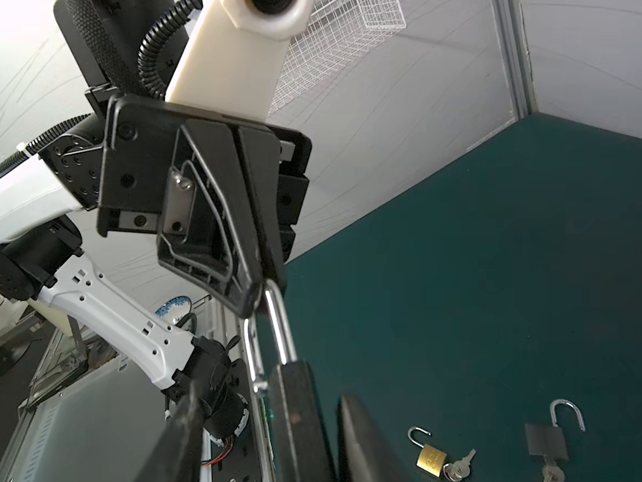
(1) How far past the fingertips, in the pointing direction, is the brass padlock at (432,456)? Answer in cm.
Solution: 17.9 centimetres
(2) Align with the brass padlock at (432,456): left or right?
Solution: right
